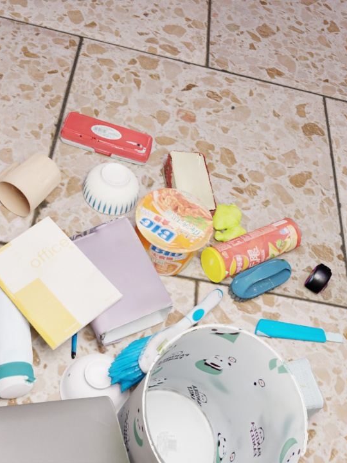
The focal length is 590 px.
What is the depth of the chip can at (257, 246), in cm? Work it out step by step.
Edges: (202, 269), (298, 226)
Actual size across the line of sight ≈ 21.3 cm
Size in the image = √((298 - 202)² + (269 - 226)²) = 105 px
Distance from the camera = focal length · actual size / size in the image = 590 · 21.3 / 105 = 119.7 cm
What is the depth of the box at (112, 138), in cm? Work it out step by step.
Edges: (62, 125), (150, 153)
Actual size across the line of sight ≈ 20.4 cm
Size in the image = √((150 - 62)² + (153 - 125)²) = 92 px
Distance from the camera = focal length · actual size / size in the image = 590 · 20.4 / 92 = 130.8 cm
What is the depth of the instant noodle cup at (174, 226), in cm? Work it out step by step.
Edges: (172, 188), (172, 275)
Actual size across the line of sight ≈ 16.9 cm
Size in the image = 275 - 188 = 87 px
Distance from the camera = focal length · actual size / size in the image = 590 · 16.9 / 87 = 114.6 cm
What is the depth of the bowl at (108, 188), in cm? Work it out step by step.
Edges: (83, 188), (139, 188)
Actual size across the line of sight ≈ 11.6 cm
Size in the image = 139 - 83 = 56 px
Distance from the camera = focal length · actual size / size in the image = 590 · 11.6 / 56 = 122.2 cm
